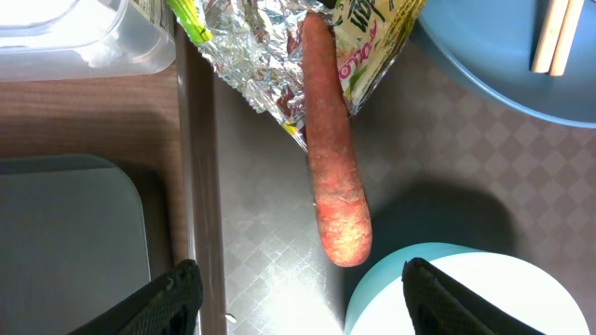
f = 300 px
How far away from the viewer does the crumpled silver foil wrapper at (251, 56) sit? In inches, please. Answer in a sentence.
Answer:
Along the camera's viewing axis, the crumpled silver foil wrapper at (251, 56) is 6.2 inches out.
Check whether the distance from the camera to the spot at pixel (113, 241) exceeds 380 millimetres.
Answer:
no
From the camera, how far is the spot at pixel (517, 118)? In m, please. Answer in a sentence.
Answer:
Relative to the camera, the spot at pixel (517, 118) sits at a depth of 0.175 metres.
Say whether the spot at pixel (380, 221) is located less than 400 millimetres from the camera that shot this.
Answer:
yes
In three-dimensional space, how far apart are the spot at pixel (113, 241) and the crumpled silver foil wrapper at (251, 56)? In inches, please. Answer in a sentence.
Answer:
As the crow flies, the spot at pixel (113, 241) to the crumpled silver foil wrapper at (251, 56) is 5.1 inches.
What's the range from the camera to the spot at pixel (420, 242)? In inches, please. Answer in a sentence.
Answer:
The camera sees the spot at pixel (420, 242) at a depth of 7.1 inches.
